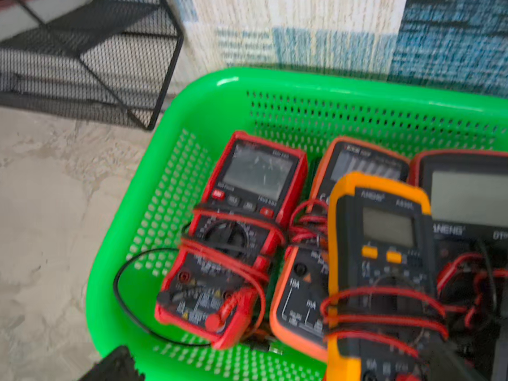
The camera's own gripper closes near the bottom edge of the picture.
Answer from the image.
The forward offset of the green basket near (299,110) from the gripper's fingertips along the tool axis is 25.9 cm.
In the wrist view, the vertical jog that puts the tool tip in line with the green basket near (299,110) is 1.8 cm up.
The green basket near (299,110) is positioned to the gripper's right.
Projected onto the approach axis, the distance from the fingertips to the orange-and-grey ANENG handheld multimeter near (382,312) comes to 6.4 cm.
Compared with the fingertips, the orange-and-grey ANENG handheld multimeter near (382,312) sits off to the side by 5.7 cm to the right.
